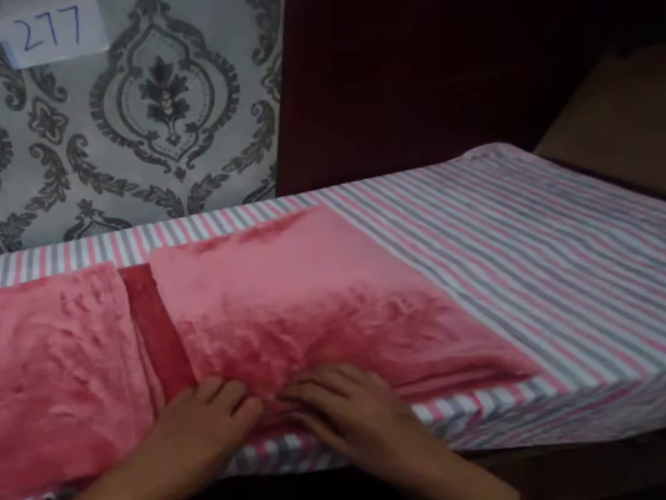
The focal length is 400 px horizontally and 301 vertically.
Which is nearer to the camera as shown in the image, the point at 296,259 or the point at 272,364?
the point at 272,364

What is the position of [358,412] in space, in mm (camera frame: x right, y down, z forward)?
(23, 160, 314)

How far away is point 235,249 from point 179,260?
0.253 ft

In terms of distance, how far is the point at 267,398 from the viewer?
350 millimetres

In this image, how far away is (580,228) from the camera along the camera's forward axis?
73.0cm

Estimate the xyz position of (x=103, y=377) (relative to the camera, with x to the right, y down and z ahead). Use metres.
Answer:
(-0.217, 0.162, 0.338)

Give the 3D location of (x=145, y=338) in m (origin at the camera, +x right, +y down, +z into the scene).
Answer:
(-0.197, 0.124, 0.402)

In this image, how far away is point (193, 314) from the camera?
0.422 metres

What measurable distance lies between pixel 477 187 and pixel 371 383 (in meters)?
0.582

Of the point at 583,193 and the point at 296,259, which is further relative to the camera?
the point at 583,193

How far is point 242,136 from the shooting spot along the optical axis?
0.703 meters

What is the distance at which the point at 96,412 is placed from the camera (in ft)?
0.989

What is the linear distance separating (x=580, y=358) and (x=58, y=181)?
723 millimetres

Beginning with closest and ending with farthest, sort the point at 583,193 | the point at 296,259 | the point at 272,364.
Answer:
the point at 272,364, the point at 296,259, the point at 583,193

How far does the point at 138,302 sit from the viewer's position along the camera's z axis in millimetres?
456

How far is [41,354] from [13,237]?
0.385m

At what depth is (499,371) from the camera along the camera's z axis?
0.420 meters

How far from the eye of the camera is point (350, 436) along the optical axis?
30.8 centimetres

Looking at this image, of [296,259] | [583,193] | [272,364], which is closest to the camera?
[272,364]

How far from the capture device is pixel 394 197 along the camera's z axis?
0.789m

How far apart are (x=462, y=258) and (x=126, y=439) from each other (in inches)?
20.24

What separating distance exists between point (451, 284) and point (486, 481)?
31.8cm
